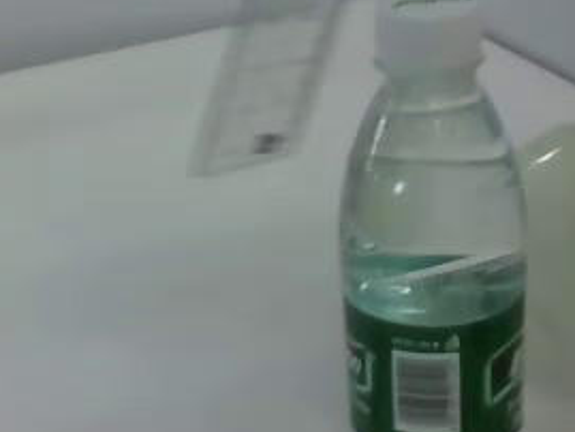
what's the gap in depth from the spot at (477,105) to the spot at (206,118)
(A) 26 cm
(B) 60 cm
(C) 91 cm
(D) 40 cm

(D) 40 cm

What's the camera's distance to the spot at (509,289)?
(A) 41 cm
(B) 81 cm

(A) 41 cm

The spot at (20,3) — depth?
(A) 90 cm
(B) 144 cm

(A) 90 cm

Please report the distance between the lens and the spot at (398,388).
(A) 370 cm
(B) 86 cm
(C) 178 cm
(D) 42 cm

(D) 42 cm

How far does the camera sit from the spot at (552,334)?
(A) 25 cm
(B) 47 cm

(B) 47 cm

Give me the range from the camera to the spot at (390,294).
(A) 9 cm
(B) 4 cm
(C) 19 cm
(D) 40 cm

(D) 40 cm

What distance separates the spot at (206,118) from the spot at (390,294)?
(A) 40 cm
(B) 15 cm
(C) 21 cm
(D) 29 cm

(A) 40 cm

